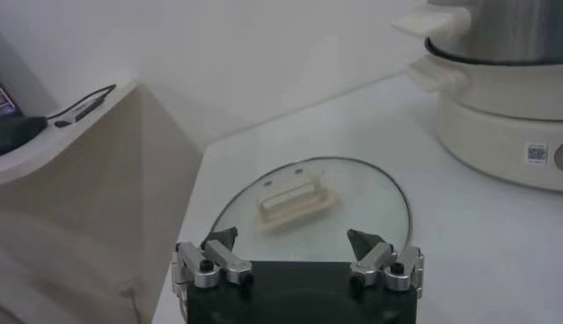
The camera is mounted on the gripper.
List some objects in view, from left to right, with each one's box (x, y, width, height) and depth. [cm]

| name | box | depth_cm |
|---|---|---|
| glass pot lid | [211, 157, 200, 104] | 36.6 |
| white electric cooker | [394, 0, 169, 190] | 26.0 |

